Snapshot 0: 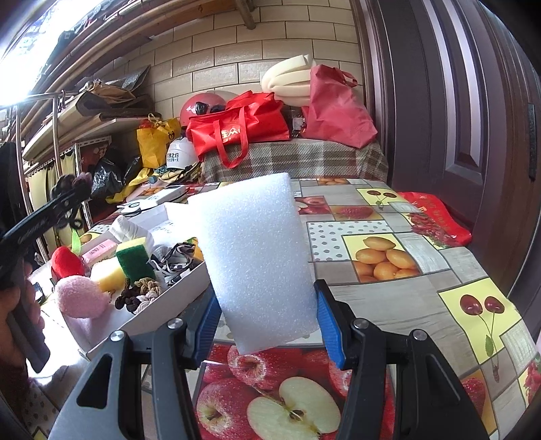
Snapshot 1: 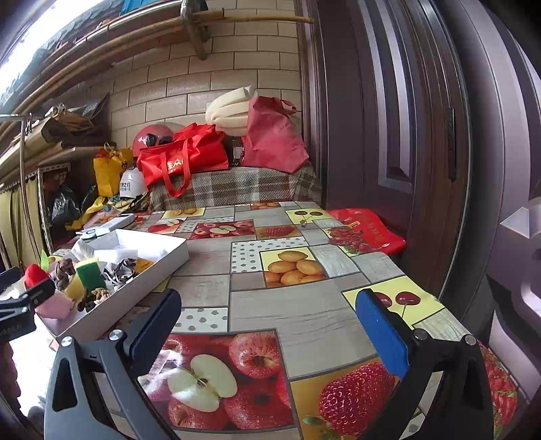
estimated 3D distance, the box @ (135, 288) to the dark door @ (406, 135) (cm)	80.4
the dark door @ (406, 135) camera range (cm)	52.6
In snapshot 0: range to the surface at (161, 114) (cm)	101.2
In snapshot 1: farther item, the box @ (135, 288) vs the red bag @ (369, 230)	red bag
